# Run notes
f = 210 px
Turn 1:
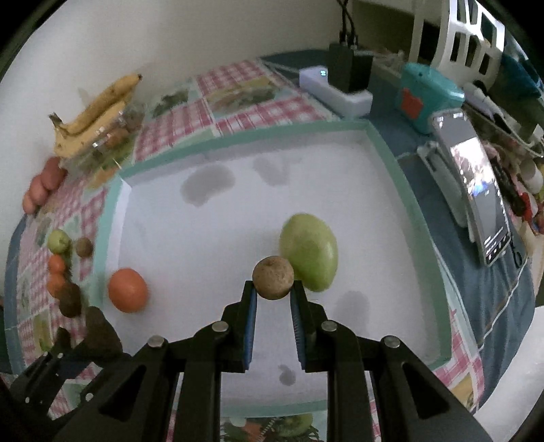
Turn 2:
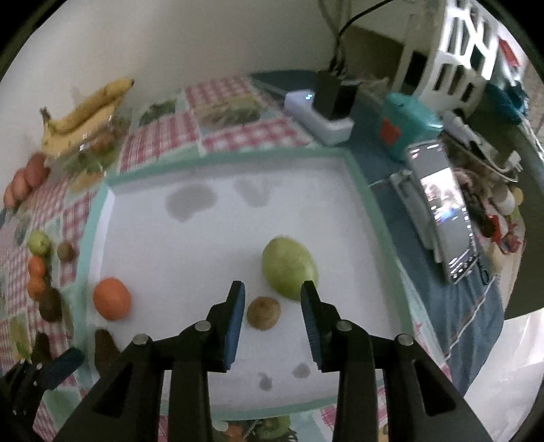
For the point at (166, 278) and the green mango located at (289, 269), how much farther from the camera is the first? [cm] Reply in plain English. Roughly 2.5 centimeters.
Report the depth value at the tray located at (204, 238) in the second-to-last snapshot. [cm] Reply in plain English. Roughly 17.7 centimeters from the viewpoint.
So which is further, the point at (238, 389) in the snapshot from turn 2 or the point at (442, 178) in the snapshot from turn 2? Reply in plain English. The point at (442, 178) in the snapshot from turn 2 is more distant.
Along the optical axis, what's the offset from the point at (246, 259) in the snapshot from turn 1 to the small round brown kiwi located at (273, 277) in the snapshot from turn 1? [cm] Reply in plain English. I'd say -5.7 centimeters.
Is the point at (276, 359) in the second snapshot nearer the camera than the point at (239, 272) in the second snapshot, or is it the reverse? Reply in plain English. The point at (276, 359) in the second snapshot is the nearer one.
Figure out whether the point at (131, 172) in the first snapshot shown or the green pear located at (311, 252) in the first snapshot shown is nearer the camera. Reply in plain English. The green pear located at (311, 252) in the first snapshot shown is the nearer one.
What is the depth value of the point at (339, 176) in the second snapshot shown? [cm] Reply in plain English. Close to 22.7 centimeters.
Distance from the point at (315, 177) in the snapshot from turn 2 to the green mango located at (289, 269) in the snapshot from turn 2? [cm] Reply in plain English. Somewhere around 12.4 centimeters.
